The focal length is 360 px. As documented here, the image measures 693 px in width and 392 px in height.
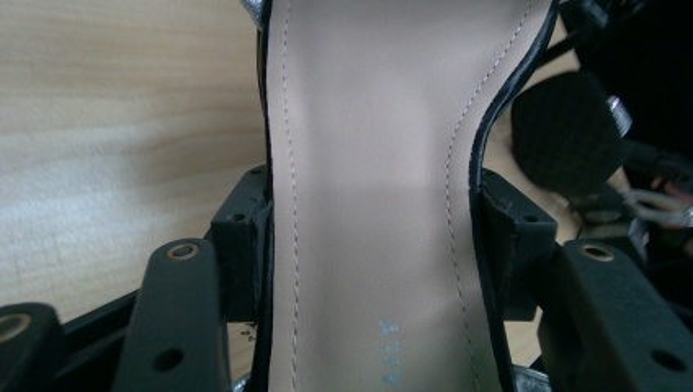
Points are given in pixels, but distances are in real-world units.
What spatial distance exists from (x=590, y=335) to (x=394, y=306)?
0.119 feet

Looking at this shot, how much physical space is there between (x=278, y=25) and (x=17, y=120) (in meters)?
0.119

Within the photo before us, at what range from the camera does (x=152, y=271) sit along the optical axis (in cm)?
6.6

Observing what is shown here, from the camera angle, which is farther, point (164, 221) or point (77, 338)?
point (164, 221)

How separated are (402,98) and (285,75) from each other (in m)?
0.031

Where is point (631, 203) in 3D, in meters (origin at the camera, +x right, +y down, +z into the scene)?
(0.304, 0.009, 0.371)

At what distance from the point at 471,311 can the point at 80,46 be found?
0.190 metres

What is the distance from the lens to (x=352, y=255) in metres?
0.083

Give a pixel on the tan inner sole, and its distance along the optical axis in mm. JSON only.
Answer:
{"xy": [376, 164], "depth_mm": 88}

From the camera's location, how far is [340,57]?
0.308 feet

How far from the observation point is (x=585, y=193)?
350 millimetres

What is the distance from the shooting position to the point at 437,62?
0.093 metres

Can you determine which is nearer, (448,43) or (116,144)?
(448,43)

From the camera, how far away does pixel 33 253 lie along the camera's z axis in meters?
0.129

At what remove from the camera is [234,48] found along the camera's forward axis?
0.206m

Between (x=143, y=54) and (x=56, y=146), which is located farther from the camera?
(x=143, y=54)

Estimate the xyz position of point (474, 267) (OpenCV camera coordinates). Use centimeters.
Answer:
(3.0, 1.7, 8.1)

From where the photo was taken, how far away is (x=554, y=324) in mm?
71
